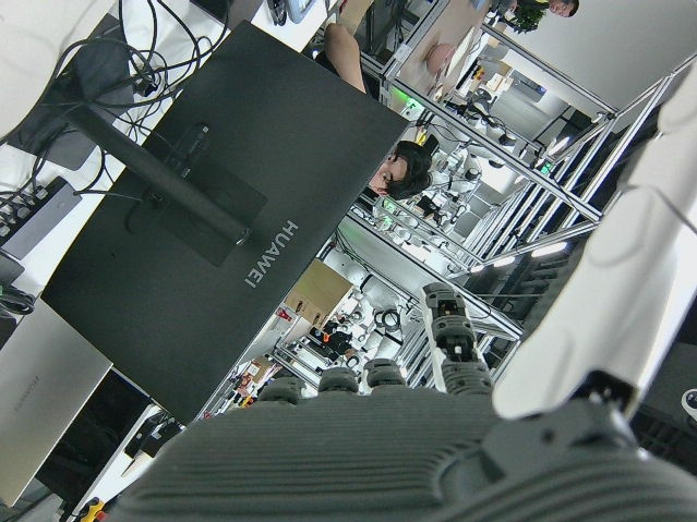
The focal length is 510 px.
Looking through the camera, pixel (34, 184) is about 70.4 centimeters away.
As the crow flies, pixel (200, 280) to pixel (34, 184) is 26.4 centimeters.
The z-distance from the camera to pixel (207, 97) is 75.5 centimeters.
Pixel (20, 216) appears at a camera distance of 71.7 centimeters.
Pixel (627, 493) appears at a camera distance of 6.6 centimeters.
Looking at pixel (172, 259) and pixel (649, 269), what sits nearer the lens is pixel (649, 269).
